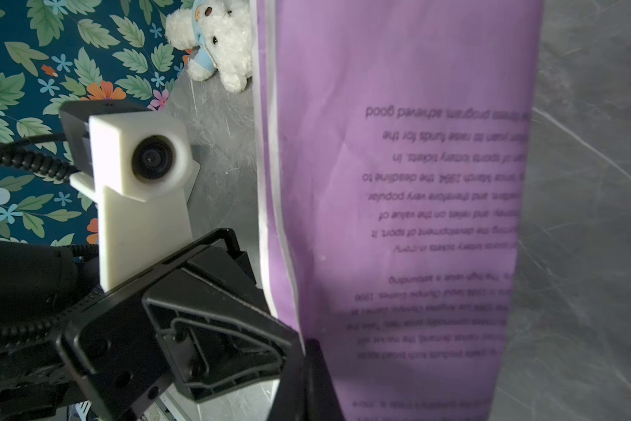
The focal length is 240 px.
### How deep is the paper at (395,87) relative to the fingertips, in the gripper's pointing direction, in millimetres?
Around 16 millimetres forward.

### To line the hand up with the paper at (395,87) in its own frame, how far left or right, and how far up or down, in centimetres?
To line the gripper up with the paper at (395,87) in its own frame, it should move 2.7 centimetres to the right and 8.6 centimetres up.

